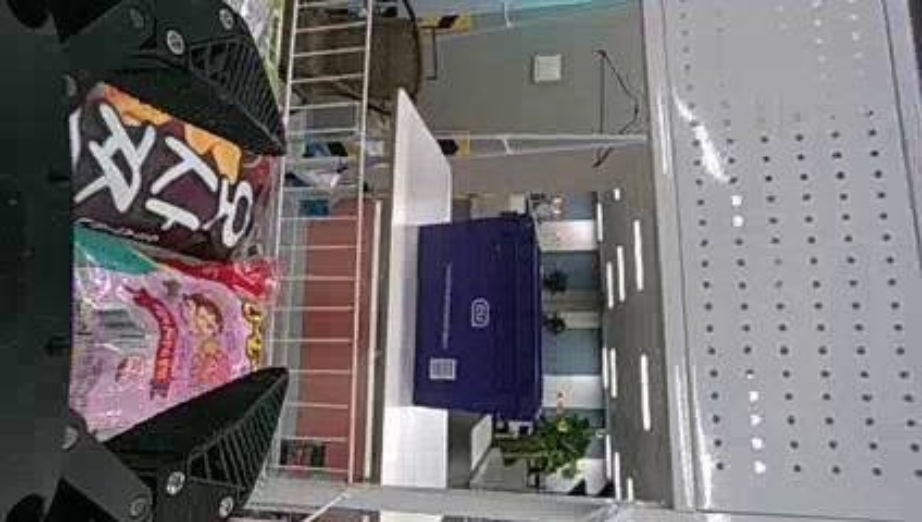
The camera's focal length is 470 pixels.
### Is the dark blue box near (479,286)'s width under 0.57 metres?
Yes

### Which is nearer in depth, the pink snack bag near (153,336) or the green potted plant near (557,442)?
pink snack bag

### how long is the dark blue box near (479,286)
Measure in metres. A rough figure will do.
0.50

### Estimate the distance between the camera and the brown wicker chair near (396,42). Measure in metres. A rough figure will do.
1.64

